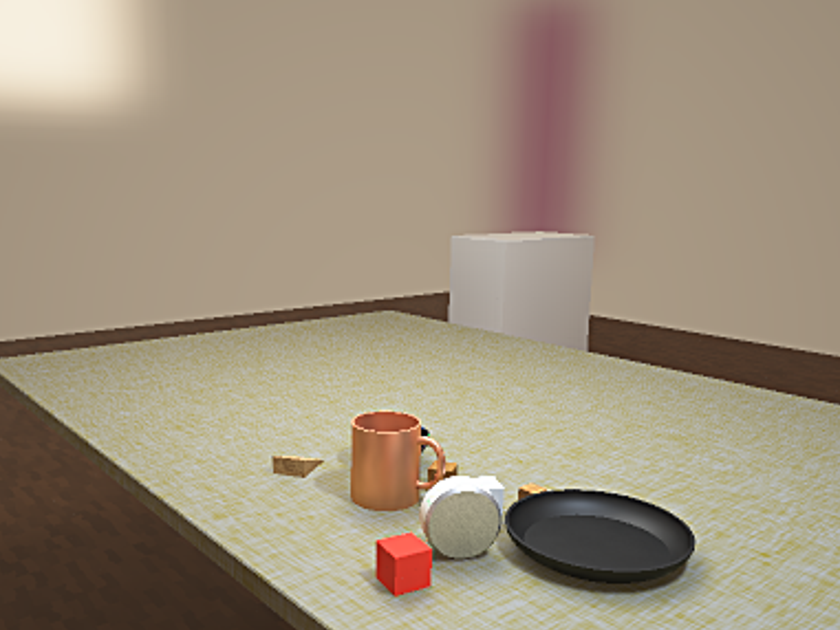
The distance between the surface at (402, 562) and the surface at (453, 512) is 0.089 metres.
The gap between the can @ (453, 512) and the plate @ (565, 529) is 0.013 metres.
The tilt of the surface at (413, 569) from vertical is 0°.
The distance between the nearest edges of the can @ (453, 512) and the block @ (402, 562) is 0.019 metres.
